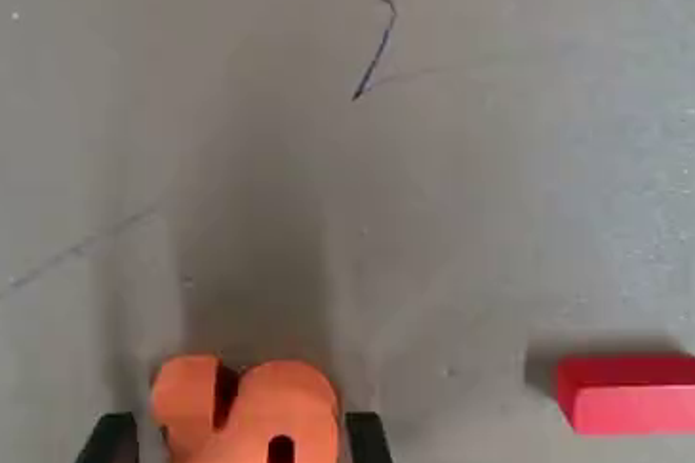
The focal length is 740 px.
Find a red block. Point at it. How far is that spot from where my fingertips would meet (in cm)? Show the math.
Where the fingertips would meet: at (245, 444), depth ≈ 15.6 cm
Red block: at (623, 393), depth ≈ 15.3 cm
Ahead = object depth - fingertip depth = 15.3 - 15.6 = -0.3 cm
Right of the fingertips ≈ 7.9 cm
Down from the fingertips ≈ -1.1 cm
Distance = √(ahead² + right² + down²) = √((-0.3)² + 7.9² + (-1.1)²) = 8.0 cm
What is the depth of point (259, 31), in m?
0.143
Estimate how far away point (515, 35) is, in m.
0.144
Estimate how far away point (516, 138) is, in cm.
14.9
